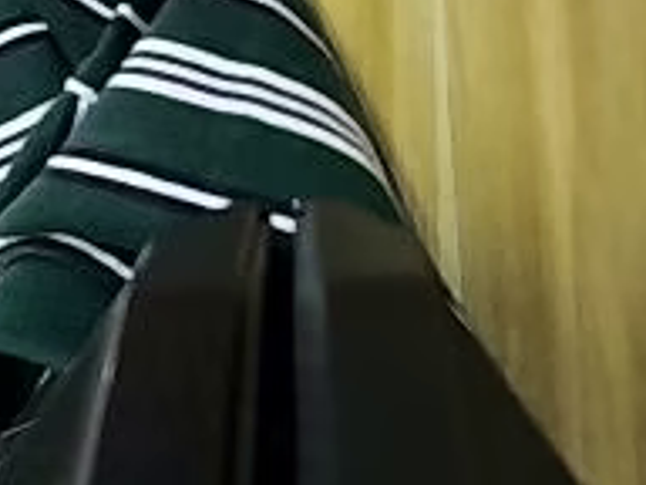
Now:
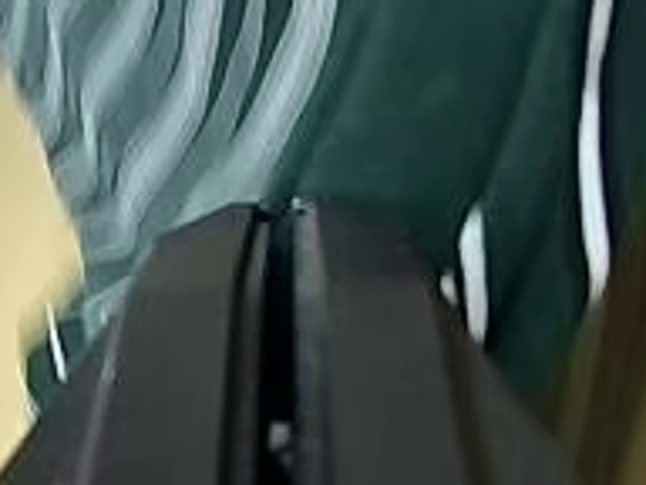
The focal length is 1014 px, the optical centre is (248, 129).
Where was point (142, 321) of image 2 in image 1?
on the gripper
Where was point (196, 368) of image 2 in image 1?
on the gripper
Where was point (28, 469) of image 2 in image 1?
on the gripper
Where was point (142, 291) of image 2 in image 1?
on the gripper
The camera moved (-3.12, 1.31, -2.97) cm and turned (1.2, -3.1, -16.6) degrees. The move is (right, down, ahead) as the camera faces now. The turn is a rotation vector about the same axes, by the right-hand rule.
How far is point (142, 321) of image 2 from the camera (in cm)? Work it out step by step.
Match in image 1: it moves with the camera, so can't triangulate
Depth: about 7.2 cm
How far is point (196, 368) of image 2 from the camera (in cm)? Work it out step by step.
Match in image 1: it moves with the camera, so can't triangulate
Depth: about 6.8 cm
